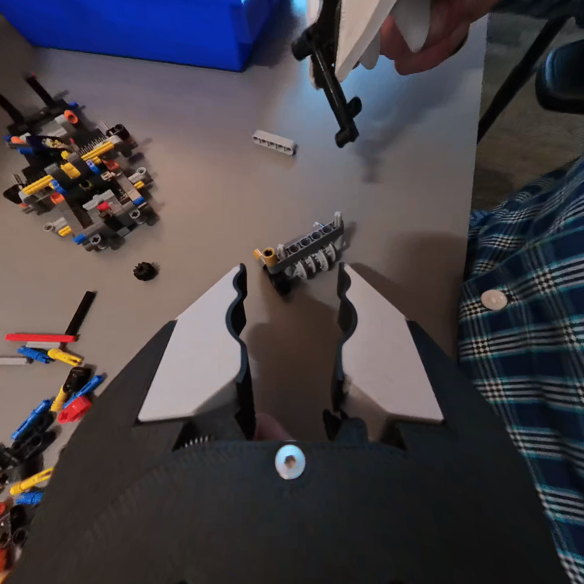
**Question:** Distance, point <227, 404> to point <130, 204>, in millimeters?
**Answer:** Roughly 176 mm.

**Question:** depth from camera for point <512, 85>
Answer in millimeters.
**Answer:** Roughly 475 mm.

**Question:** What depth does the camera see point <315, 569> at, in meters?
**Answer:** Roughly 0.037 m.

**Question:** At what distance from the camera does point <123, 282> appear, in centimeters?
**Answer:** Roughly 17.8 cm.

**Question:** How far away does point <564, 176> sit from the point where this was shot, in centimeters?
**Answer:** Roughly 14.0 cm.

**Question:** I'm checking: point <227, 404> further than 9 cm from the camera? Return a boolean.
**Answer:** False

